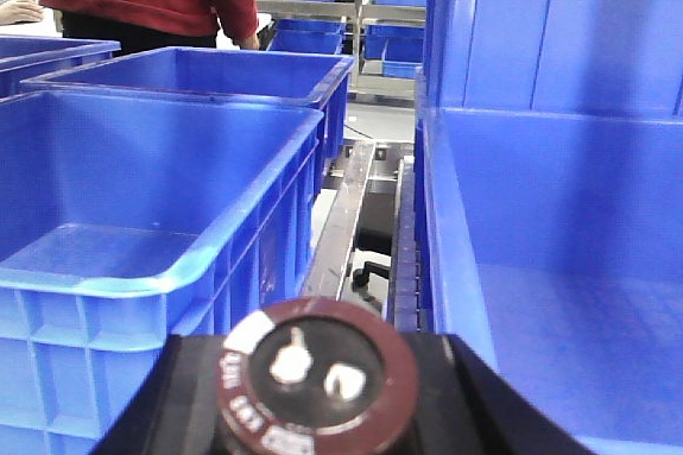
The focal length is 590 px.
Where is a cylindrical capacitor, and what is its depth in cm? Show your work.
Position in the image: (317, 381)
Edges: (220, 409), (413, 409)
Span in the image = 413 - 220 = 193 px
Physical span ≈ 2.7 cm
Depth = focal length · physical span / span in the image = 590 · 2.7 / 193 = 8.3 cm
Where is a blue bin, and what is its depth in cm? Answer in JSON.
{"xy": [103, 225], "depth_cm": 68.1}
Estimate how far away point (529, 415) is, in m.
0.084
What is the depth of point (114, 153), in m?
0.648
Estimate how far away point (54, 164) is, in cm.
65.0
